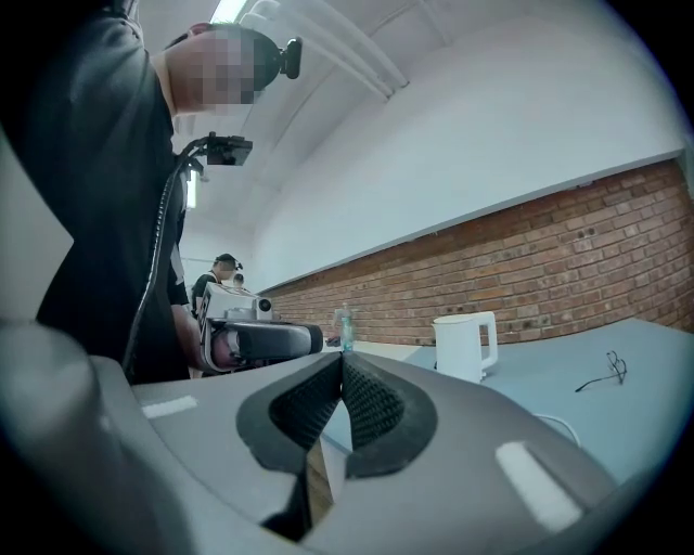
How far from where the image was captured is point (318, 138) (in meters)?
1.799

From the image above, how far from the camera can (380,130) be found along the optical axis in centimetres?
111.7

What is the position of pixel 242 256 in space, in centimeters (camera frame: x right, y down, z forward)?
(-255.8, -38.0, 366.1)

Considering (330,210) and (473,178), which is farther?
(330,210)

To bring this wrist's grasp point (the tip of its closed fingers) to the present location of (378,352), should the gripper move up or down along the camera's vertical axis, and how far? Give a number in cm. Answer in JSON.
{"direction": "down", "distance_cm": 43.5}

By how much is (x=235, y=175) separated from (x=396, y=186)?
8.820ft

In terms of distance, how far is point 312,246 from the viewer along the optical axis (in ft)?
5.533

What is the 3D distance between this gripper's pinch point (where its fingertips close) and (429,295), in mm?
962

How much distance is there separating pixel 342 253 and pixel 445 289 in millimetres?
815

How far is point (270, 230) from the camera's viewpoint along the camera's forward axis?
114.77 inches

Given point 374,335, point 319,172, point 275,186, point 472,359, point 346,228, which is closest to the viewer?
point 472,359

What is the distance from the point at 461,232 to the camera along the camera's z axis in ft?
2.641

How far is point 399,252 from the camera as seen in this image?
3.609ft

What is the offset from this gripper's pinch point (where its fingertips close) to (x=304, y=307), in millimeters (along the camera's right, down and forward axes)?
(-510, 392, 1873)

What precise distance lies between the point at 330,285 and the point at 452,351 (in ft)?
4.296

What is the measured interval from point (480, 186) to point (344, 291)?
4.067ft

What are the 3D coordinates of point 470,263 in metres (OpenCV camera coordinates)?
(0.674, -0.042, 0.763)

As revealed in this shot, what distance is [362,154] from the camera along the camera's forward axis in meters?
1.250

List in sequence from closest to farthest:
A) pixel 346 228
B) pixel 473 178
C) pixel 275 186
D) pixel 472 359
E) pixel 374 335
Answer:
pixel 472 359 → pixel 473 178 → pixel 374 335 → pixel 346 228 → pixel 275 186

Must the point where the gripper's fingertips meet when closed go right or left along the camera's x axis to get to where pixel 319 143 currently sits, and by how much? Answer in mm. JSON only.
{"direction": "left", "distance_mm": 352}

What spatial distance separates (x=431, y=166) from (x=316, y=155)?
1.683 metres

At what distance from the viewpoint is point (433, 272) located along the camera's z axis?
2.999 feet

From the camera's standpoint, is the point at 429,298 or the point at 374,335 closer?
the point at 429,298

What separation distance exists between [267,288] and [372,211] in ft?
7.869

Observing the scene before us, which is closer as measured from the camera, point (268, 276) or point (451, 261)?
point (451, 261)

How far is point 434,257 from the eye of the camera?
36.09 inches

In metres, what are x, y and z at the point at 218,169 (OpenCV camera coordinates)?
(-2.040, -1.640, 1.979)
